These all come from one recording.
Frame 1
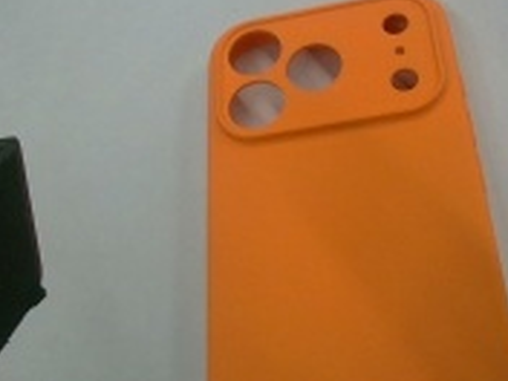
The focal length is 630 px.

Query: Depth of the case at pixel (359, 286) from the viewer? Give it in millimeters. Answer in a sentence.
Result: The distance from the camera to the case at pixel (359, 286) is 154 millimetres.
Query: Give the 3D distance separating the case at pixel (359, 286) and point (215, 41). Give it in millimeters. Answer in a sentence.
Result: From the case at pixel (359, 286) to point (215, 41) it is 105 millimetres.
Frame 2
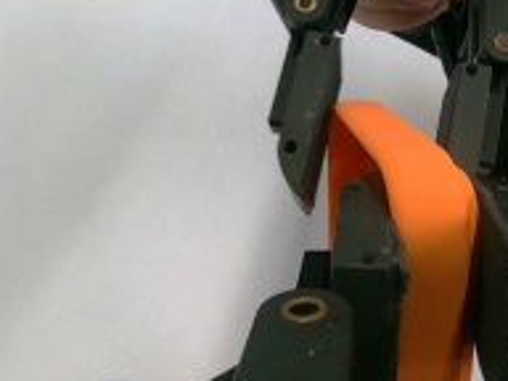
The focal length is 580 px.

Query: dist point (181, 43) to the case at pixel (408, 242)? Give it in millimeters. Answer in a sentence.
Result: Measured in 3D, the distance from point (181, 43) to the case at pixel (408, 242) is 325 millimetres.
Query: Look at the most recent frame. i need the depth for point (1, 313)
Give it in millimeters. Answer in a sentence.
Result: Point (1, 313) sits 248 millimetres from the camera.
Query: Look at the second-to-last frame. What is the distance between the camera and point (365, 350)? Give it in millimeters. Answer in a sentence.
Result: The camera depth at point (365, 350) is 147 millimetres.
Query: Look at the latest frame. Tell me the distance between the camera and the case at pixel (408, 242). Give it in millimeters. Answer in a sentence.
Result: The picture puts the case at pixel (408, 242) at a depth of 86 millimetres.
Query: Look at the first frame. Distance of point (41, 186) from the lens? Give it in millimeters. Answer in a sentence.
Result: By my estimate, point (41, 186) is 211 millimetres from the camera.
